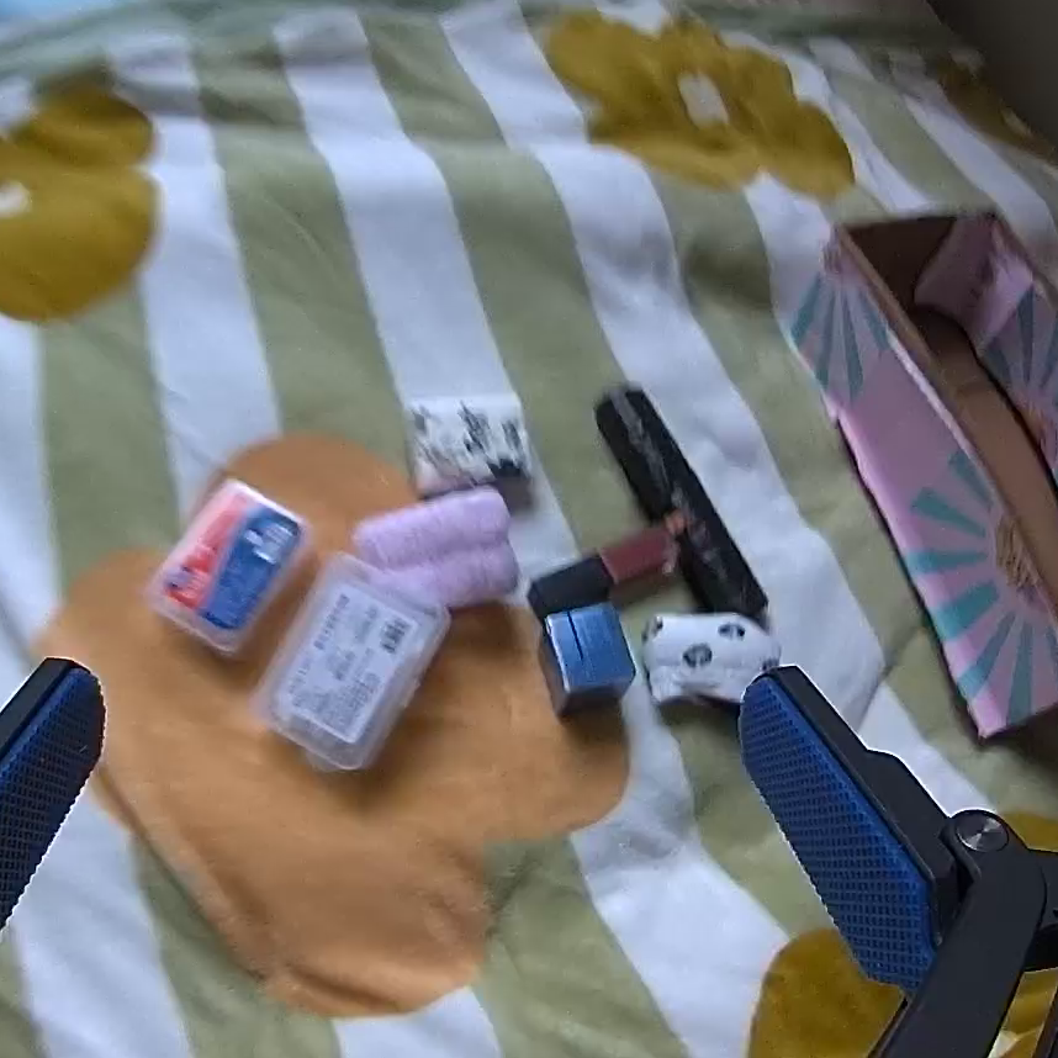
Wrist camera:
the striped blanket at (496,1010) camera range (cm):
26.0
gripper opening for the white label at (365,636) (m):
0.042
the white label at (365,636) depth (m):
0.326
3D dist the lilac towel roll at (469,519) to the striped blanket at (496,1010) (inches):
9.0
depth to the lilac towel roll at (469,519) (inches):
14.1
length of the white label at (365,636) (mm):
65
